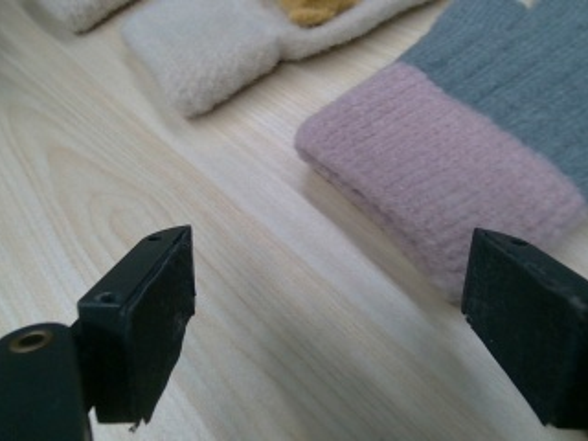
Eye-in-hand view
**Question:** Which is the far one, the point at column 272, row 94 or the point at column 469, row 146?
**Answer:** The point at column 272, row 94

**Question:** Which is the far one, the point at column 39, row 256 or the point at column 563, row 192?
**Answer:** The point at column 39, row 256

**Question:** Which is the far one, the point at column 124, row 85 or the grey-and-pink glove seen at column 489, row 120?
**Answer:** The point at column 124, row 85

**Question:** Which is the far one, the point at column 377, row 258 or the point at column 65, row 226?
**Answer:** The point at column 65, row 226

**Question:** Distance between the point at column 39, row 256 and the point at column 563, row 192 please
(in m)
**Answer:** 0.178 m

